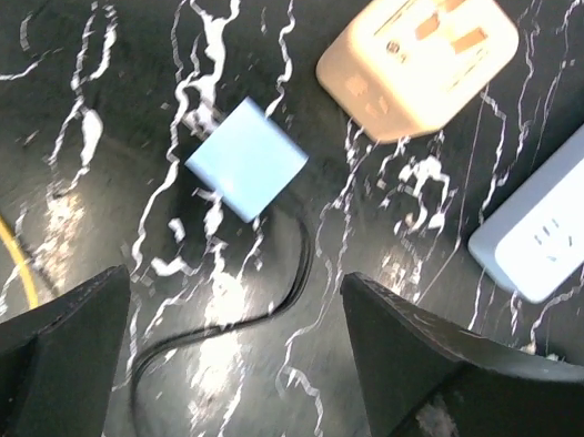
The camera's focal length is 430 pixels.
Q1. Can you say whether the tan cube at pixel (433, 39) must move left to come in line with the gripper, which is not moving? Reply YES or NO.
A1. YES

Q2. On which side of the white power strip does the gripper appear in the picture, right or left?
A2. left

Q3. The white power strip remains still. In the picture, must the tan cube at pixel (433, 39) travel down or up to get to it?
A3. down

